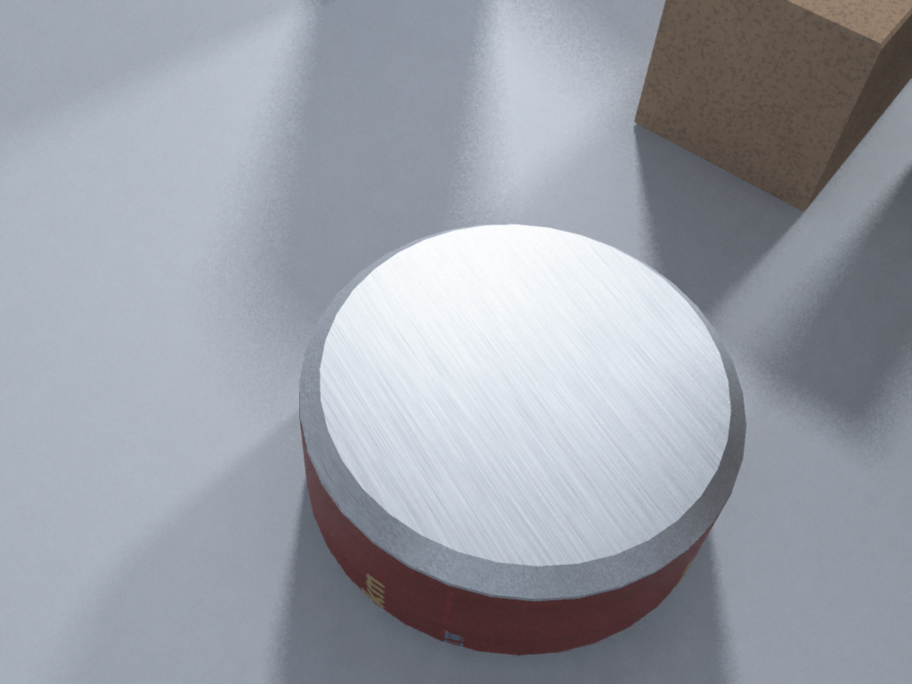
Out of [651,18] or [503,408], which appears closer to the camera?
[503,408]

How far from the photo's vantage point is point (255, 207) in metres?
0.263

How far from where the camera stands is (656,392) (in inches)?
7.62

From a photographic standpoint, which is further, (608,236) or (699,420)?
(608,236)

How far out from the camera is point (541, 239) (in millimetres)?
215

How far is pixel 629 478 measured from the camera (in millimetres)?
182

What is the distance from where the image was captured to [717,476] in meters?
0.184

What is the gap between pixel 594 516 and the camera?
177 mm

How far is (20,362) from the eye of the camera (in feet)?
0.756

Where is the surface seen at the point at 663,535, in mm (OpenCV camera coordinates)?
(35, 33, 176)

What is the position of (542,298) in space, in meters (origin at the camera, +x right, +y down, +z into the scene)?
(0.017, -0.009, 0.205)

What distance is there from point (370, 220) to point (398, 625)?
10.7 centimetres

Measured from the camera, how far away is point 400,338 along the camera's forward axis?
0.197 meters

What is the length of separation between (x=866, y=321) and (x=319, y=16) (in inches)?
7.06

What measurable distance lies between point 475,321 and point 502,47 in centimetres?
13.7

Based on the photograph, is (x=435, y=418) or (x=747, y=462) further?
(x=747, y=462)

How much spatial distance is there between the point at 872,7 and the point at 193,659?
0.673 ft
